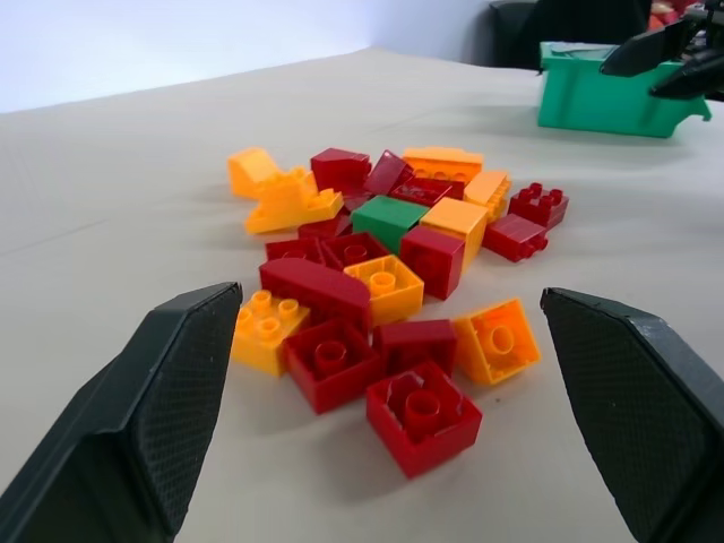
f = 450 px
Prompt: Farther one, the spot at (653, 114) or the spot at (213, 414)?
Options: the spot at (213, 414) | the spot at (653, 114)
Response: the spot at (653, 114)

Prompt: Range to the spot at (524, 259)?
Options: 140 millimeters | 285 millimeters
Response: 285 millimeters

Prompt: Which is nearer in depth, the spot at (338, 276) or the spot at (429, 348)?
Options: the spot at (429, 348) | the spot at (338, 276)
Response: the spot at (429, 348)

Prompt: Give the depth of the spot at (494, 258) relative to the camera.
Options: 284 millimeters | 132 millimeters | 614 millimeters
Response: 284 millimeters

